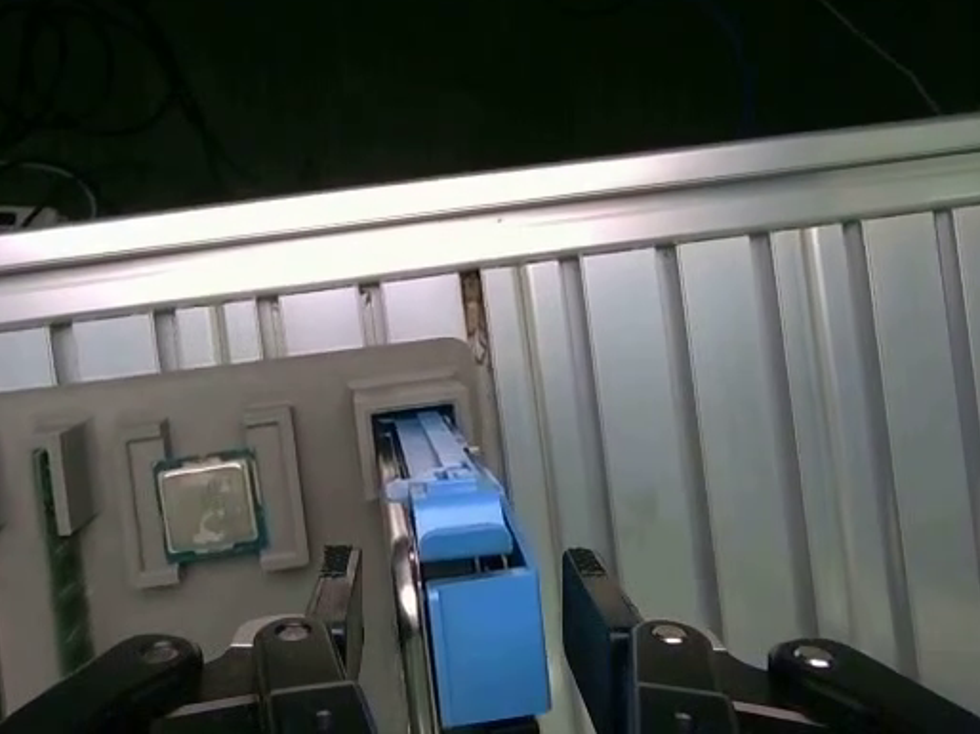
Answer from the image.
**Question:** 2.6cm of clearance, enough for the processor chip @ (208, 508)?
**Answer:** No.

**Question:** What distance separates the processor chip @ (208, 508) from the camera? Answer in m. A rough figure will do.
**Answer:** I'd estimate 0.27m.

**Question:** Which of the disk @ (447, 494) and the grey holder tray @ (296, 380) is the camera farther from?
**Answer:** The grey holder tray, by depth.

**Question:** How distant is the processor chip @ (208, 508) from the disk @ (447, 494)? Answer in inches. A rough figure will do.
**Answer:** Roughly 6in in a straight line.

